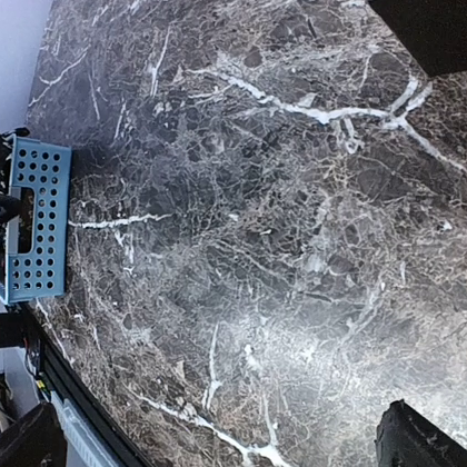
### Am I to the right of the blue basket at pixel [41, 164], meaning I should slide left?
yep

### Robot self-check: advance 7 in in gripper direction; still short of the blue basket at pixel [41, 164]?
yep

